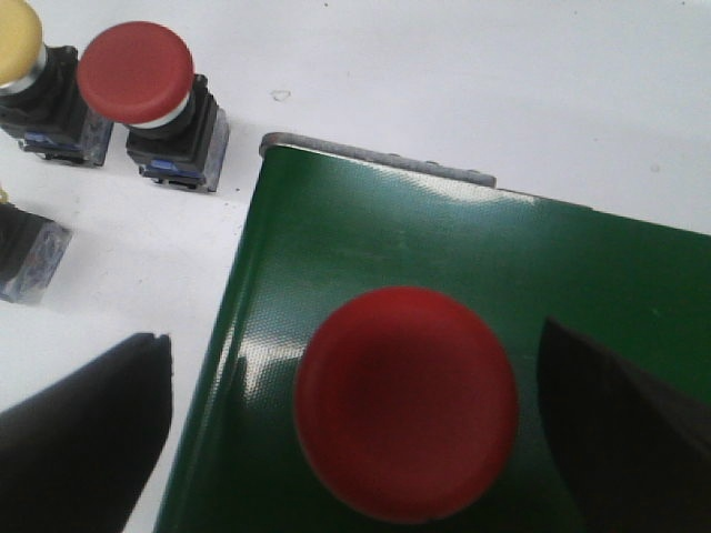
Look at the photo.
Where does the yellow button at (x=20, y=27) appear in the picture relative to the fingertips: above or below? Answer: above
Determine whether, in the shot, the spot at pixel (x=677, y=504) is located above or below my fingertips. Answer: below
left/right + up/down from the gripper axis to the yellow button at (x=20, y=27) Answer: left 0.113 m, then up 0.075 m
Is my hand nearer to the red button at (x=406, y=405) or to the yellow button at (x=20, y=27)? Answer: red button
